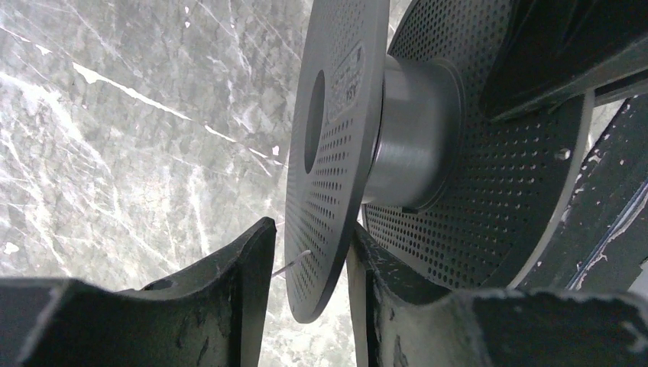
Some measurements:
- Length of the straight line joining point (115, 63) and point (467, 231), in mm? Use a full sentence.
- Point (115, 63) and point (467, 231) sit about 289 millimetres from each other.
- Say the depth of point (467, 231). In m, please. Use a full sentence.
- Relative to the camera, point (467, 231) sits at a depth of 0.138 metres.
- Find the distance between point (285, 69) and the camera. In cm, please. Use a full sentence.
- Relative to the camera, point (285, 69) sits at a depth of 27.3 centimetres.
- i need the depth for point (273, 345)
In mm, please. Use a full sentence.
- Point (273, 345) has a depth from the camera of 335 millimetres.
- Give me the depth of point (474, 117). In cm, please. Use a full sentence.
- The depth of point (474, 117) is 13.9 centimetres.
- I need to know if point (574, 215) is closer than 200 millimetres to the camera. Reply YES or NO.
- NO
